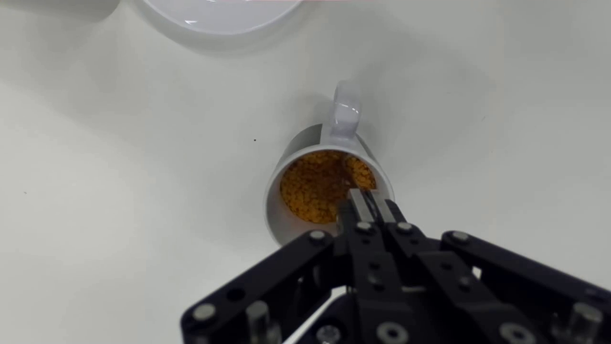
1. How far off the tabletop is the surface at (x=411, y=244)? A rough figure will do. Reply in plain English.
Relative to the tabletop, the height of the surface at (x=411, y=244) is 19 cm.
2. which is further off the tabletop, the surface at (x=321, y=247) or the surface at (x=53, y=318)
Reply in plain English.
The one that's higher is the surface at (x=321, y=247).
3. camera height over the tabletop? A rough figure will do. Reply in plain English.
The lens's height over the tabletop is 30 cm.
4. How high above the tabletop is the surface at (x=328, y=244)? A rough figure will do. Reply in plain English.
Relative to the tabletop, the height of the surface at (x=328, y=244) is 20 cm.
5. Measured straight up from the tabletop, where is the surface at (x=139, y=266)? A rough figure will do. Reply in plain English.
Relative to the tabletop, the height of the surface at (x=139, y=266) is 0 cm.
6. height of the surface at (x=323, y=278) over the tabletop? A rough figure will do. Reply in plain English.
Measured up from the tabletop, the surface at (x=323, y=278) is at 20 cm.
